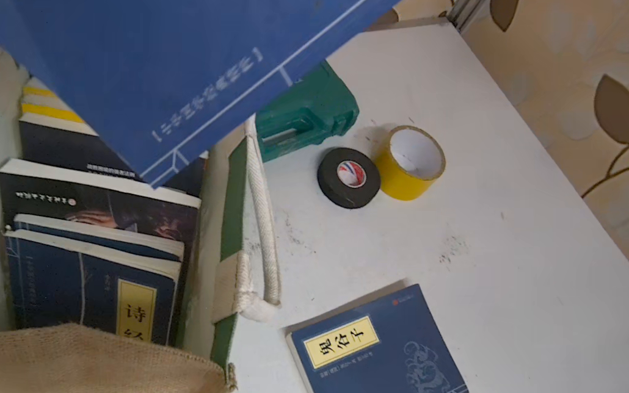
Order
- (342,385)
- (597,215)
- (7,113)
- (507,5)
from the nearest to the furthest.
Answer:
(7,113) → (342,385) → (597,215) → (507,5)

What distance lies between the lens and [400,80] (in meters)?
0.780

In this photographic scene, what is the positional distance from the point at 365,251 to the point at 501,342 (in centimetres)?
19.5

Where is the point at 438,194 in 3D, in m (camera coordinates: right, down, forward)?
(0.173, 0.002, 0.667)

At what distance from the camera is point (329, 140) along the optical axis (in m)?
0.650

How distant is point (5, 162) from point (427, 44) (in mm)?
768

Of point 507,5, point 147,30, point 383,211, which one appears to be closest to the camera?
point 147,30

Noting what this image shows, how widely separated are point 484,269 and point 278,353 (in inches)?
12.72

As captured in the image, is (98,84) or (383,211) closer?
(98,84)

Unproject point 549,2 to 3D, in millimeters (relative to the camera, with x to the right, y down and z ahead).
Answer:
(381, -302, 845)

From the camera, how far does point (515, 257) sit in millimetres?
655

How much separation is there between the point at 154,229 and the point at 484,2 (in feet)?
2.755

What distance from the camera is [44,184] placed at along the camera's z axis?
0.272 meters

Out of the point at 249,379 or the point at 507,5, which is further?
the point at 507,5

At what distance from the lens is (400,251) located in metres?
0.587

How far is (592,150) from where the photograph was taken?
0.821m

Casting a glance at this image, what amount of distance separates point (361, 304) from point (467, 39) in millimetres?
663

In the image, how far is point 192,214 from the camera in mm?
319

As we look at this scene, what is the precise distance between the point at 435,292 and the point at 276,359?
0.236 meters

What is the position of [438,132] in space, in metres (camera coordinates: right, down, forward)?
(0.189, -0.092, 0.741)

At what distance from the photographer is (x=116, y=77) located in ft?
0.511

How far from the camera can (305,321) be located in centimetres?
48.2

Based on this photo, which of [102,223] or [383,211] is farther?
[383,211]
